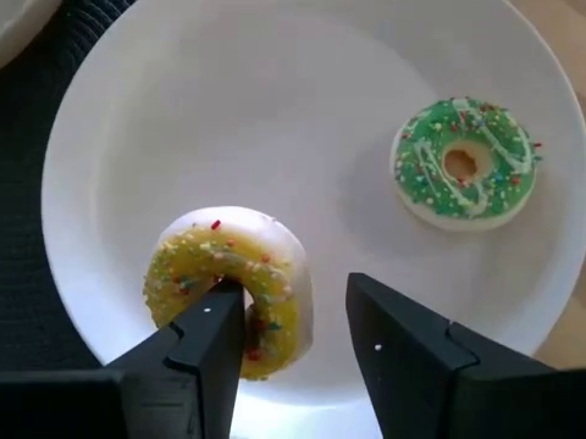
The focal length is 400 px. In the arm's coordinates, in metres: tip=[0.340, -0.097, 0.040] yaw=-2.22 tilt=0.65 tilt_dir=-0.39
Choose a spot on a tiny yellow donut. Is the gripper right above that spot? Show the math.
Tiny yellow donut: at (221, 243)
Going straight down, the gripper lands at: (301, 289)
Error right in the picture ≈ -0.017 m
Error up in the picture ≈ 0.009 m
Picture right, in the arm's axes = (cos(yaw), sin(yaw)) = (cos(-2.22), sin(-2.22)) = (-0.605, -0.797)
Picture up, in the arm's axes = (-sin(yaw), cos(yaw)) = (0.797, -0.605)
Move = error right × picture right + error up × picture up = -0.017 × (-0.605, -0.797) + 0.009 × (0.797, -0.605) = (0.017, 0.008) m
Target = tip + move = (0.340, -0.097) + (0.017, 0.008) = (0.357, -0.089) m
Distance to move = √(0.017² + 0.008²) = 0.019 m
Lined up (within 0.02 m)? 0.019 < 0.02, so yes
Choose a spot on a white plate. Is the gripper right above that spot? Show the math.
White plate: at (239, 101)
Going straight down, the gripper lands at: (301, 289)
Error right in the picture ≈ -0.028 m
Error up in the picture ≈ 0.085 m
Picture right, in the arm's axes = (cos(yaw), sin(yaw)) = (cos(-2.22), sin(-2.22)) = (-0.605, -0.797)
Picture up, in the arm's axes = (-sin(yaw), cos(yaw)) = (0.797, -0.605)
Move = error right × picture right + error up × picture up = -0.028 × (-0.605, -0.797) + 0.085 × (0.797, -0.605) = (0.085, -0.029) m
Target = tip + move = (0.340, -0.097) + (0.085, -0.029) = (0.425, -0.126) m
Distance to move = √(0.085² + (-0.029)²) = 0.090 m
Lined up (within 0.02 m)? 0.090 ≥ 0.02, so no
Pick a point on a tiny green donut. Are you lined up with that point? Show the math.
Tiny green donut: at (465, 157)
Going straight down, the gripper lands at: (301, 289)
Error right in the picture ≈ 0.058 m
Error up in the picture ≈ 0.049 m
Picture right, in the arm's axes = (cos(yaw), sin(yaw)) = (cos(-2.22), sin(-2.22)) = (-0.605, -0.797)
Picture up, in the arm's axes = (-sin(yaw), cos(yaw)) = (0.797, -0.605)
Move = error right × picture right + error up × picture up = 0.058 × (-0.605, -0.797) + 0.049 × (0.797, -0.605) = (0.004, -0.076) m
Target = tip + move = (0.340, -0.097) + (0.004, -0.076) = (0.344, -0.173) m
Distance to move = √(0.004² + (-0.076)²) = 0.076 m
Lined up (within 0.02 m)? 0.076 ≥ 0.02, so no
